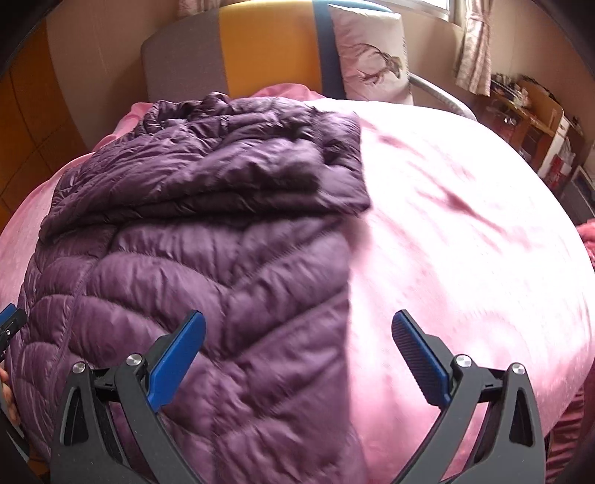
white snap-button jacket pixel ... Not in this picture
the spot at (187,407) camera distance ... 8.8 cm
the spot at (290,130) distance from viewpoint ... 20.1 cm
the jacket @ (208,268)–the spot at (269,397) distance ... 9.0 cm
